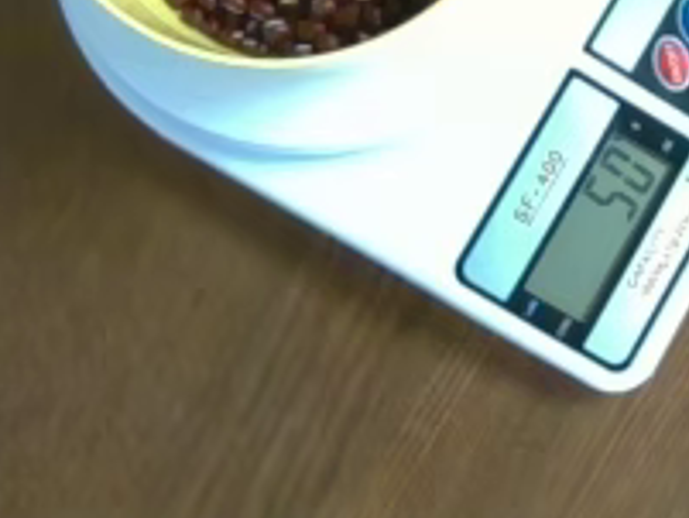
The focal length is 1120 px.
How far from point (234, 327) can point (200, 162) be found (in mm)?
50

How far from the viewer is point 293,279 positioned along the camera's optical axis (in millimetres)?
336

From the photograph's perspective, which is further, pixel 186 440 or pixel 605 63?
pixel 186 440

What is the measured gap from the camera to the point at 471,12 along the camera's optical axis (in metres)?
0.31

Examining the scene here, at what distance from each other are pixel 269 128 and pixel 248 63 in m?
0.05

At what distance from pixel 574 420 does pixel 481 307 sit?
0.150 feet

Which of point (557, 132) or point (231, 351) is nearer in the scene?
point (557, 132)

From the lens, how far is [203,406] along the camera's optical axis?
1.099 feet

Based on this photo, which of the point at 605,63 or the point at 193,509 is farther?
the point at 193,509

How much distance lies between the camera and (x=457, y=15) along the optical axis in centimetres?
30.6

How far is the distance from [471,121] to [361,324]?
0.07 meters

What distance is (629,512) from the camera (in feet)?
1.02

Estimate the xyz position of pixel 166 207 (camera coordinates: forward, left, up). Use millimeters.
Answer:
(345, 51, 15)

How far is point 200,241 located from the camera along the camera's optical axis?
34.2 cm

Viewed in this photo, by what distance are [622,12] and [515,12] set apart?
1.22 inches

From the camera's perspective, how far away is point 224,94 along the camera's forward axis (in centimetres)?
30.5

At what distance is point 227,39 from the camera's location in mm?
298

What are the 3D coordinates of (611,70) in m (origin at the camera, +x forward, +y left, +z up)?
(0.307, -0.075, 0.053)

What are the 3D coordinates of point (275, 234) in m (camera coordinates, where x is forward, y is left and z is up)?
(0.338, 0.019, 0.007)

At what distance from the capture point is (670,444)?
312 mm
